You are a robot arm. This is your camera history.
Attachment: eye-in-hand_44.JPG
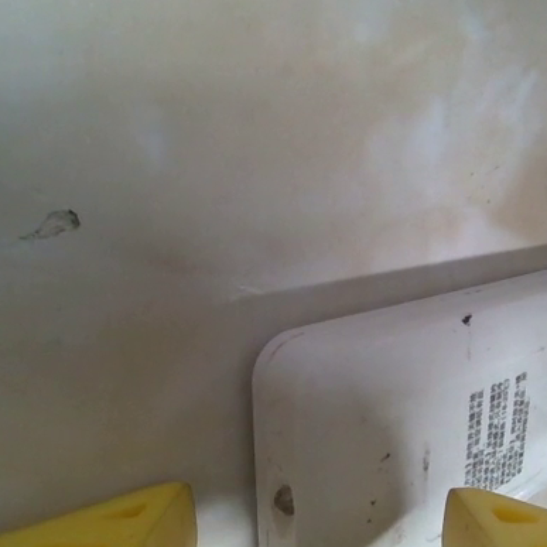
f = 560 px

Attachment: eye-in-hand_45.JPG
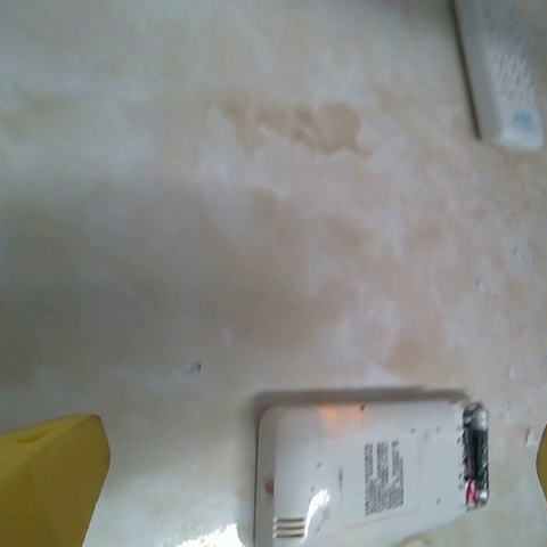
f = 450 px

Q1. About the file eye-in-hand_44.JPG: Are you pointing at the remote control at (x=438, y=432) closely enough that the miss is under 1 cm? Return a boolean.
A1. False

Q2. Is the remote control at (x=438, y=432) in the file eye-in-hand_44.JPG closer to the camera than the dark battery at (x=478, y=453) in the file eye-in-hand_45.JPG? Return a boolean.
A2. True

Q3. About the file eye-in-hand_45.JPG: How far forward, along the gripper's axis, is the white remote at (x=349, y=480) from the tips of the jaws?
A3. 4.6 cm.

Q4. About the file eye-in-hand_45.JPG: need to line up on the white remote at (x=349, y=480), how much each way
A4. Right 1.0 cm and down 6.8 cm.

